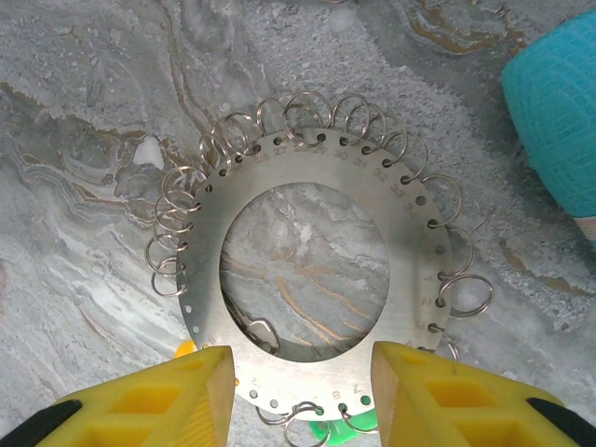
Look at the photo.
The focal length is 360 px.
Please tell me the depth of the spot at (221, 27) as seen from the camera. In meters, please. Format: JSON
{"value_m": 0.195}
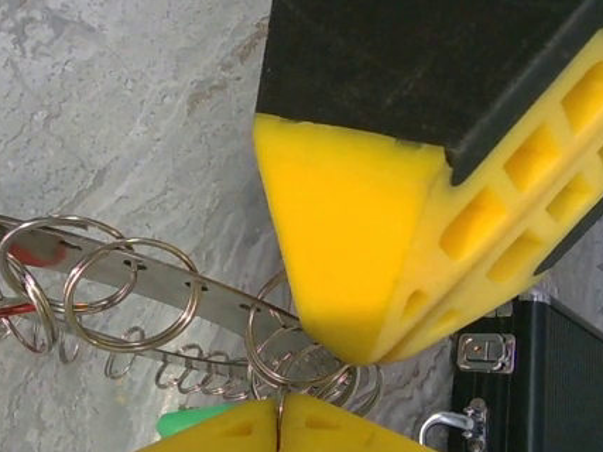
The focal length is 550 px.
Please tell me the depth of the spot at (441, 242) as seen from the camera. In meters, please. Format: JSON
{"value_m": 0.082}
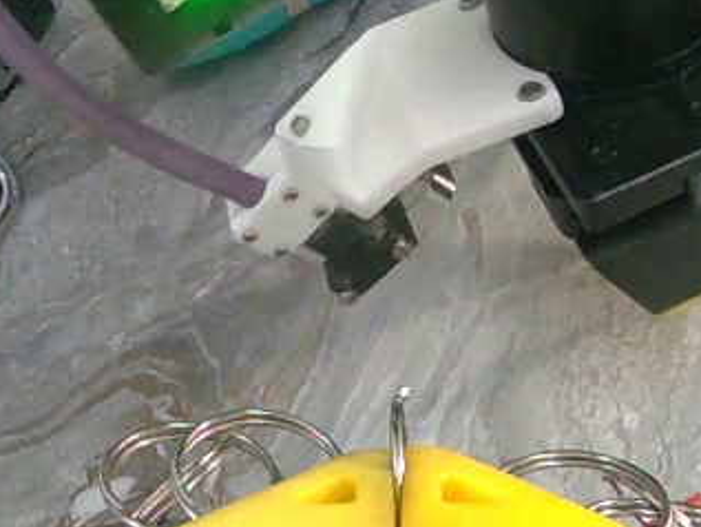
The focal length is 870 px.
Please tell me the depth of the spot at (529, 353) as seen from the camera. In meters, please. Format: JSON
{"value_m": 0.275}
